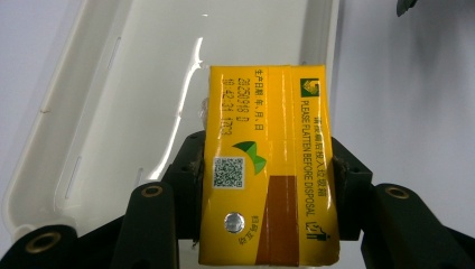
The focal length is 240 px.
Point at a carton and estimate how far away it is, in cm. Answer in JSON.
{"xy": [269, 163], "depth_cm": 7.9}
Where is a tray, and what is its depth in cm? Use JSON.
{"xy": [95, 112], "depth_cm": 21.3}
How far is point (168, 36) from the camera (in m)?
0.229
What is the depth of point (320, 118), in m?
0.083
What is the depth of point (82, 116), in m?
0.210
